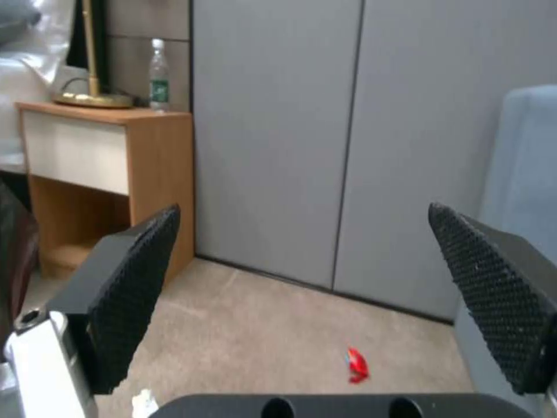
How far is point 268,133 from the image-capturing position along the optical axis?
0.962 meters

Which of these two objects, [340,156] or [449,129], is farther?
[340,156]

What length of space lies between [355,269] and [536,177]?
521 mm

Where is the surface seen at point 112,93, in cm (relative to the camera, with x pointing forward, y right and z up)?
(99.9, -59.5, 31.4)

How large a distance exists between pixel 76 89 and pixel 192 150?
0.409 m

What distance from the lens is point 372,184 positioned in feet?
2.919

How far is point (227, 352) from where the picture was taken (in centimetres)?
76.3

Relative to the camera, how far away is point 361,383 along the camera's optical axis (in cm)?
71.9

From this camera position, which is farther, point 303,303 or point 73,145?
point 303,303

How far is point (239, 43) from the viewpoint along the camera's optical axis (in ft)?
3.014

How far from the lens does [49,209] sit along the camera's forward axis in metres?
0.936

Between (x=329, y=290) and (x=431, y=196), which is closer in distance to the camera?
(x=431, y=196)

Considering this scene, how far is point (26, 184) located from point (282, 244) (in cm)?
84.0

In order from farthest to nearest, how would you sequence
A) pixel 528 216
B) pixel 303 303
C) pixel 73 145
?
pixel 303 303 → pixel 73 145 → pixel 528 216

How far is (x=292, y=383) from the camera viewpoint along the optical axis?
0.700 m

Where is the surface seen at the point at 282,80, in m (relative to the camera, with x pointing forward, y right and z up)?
(0.904, 0.010, 0.313)

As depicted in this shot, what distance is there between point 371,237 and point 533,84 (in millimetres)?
507

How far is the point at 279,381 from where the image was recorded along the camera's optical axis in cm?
70.0

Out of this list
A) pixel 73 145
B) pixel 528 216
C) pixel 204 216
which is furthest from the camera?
pixel 204 216

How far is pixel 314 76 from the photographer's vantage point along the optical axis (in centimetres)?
87.1

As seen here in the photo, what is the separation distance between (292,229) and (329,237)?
0.134 metres

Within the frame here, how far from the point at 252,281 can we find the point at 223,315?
7.47 inches

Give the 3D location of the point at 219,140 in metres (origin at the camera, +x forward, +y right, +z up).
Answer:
(1.024, -0.218, 0.191)
